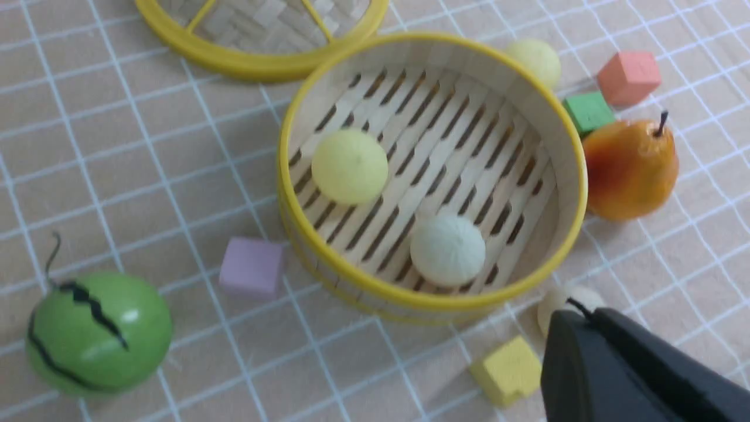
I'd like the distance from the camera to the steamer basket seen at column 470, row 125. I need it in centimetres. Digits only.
42.9

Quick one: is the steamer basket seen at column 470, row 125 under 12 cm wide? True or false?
false

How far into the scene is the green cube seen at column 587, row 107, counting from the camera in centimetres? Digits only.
44.7

